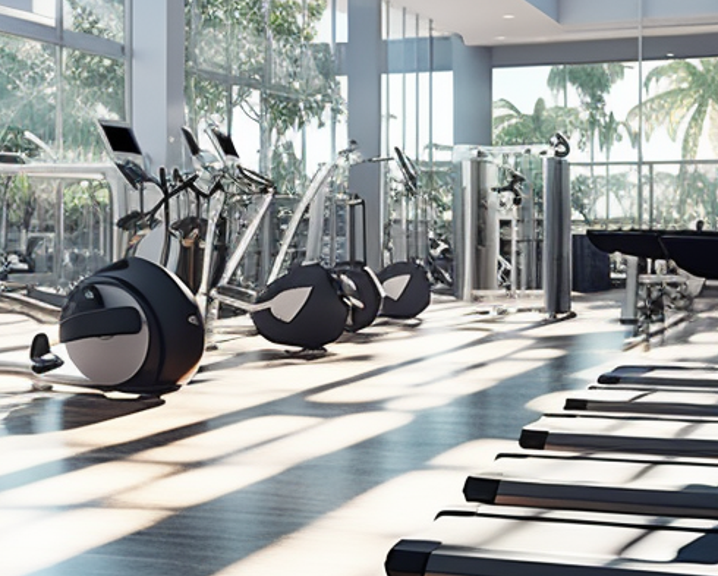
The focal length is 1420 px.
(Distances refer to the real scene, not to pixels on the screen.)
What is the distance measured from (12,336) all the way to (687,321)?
564cm

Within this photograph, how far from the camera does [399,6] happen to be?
56.0 ft

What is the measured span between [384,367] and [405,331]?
2599 mm

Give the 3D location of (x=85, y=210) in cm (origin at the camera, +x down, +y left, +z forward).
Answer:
(-60, 212, 1101)

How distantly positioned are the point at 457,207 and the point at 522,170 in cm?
252

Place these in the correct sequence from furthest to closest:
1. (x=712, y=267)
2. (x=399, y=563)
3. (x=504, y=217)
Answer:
(x=504, y=217) → (x=399, y=563) → (x=712, y=267)

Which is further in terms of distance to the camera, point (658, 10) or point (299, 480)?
point (658, 10)

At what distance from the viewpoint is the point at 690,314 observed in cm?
1310

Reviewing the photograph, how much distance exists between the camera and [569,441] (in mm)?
4418

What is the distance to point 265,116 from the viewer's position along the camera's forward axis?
45.5 ft

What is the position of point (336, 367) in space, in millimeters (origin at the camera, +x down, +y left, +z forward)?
(449, 129, 8034)

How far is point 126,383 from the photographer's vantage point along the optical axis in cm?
618

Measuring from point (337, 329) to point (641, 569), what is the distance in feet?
20.0

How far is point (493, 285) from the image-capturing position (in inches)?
503

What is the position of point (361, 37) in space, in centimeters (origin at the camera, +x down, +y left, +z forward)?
(-269, -2, 1549)

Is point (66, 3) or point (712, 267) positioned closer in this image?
point (712, 267)

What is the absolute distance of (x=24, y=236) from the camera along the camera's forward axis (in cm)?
1034

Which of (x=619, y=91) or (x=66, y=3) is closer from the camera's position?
(x=66, y=3)

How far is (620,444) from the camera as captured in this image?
431 cm

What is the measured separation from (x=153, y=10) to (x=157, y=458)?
275 inches

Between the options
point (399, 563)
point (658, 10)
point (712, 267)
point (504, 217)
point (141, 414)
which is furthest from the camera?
point (658, 10)

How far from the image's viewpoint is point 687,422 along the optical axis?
4711 mm

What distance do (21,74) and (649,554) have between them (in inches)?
329
